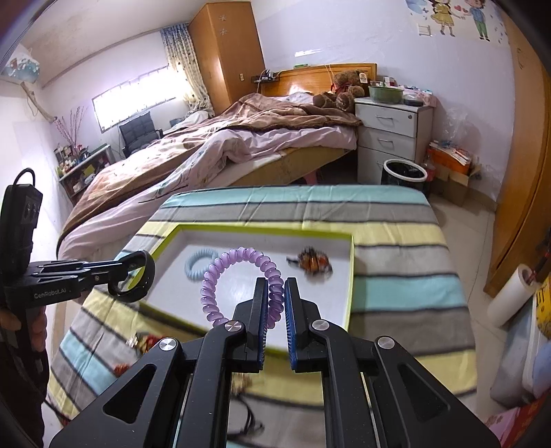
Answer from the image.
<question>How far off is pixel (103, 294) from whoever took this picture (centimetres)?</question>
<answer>roughly 27 cm</answer>
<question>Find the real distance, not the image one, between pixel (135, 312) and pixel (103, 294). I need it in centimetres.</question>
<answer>roughly 10 cm</answer>
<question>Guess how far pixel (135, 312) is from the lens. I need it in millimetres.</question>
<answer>roughly 245 mm</answer>
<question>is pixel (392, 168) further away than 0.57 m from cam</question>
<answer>yes</answer>
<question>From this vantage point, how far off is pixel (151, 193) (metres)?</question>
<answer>roughly 0.67 m</answer>
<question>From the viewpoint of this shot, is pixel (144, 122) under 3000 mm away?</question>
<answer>yes</answer>
